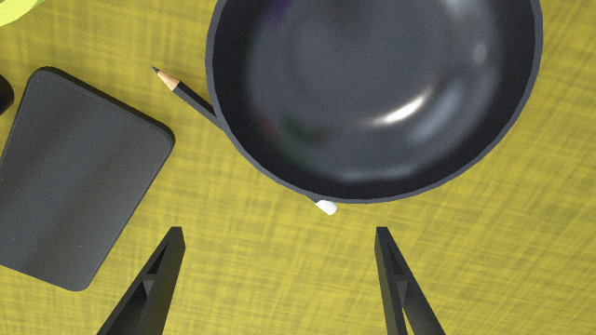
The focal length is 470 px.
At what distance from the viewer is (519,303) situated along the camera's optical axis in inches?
13.26

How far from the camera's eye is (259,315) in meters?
0.350

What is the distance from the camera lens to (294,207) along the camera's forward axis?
0.936ft

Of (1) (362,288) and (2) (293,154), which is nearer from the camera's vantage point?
(2) (293,154)

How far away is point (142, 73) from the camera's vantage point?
23.4cm

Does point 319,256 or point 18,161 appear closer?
point 18,161

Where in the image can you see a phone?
(73,177)

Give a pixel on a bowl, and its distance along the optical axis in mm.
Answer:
[370,88], 233 mm

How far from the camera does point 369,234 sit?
0.298 m

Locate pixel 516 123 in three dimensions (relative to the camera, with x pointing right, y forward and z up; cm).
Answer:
(11.5, 24.8, 2.3)

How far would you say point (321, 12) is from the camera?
21.1 cm

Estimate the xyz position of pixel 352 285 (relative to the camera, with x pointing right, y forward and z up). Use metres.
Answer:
(0.038, 0.328, -0.082)

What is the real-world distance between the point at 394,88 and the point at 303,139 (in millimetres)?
52

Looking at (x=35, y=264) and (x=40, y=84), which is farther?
(x=35, y=264)

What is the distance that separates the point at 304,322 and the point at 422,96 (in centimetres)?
20.2

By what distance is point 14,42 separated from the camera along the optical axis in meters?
0.226

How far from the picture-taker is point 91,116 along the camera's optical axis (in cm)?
24.0

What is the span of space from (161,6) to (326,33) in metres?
0.076

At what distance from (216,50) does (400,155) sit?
0.107 meters
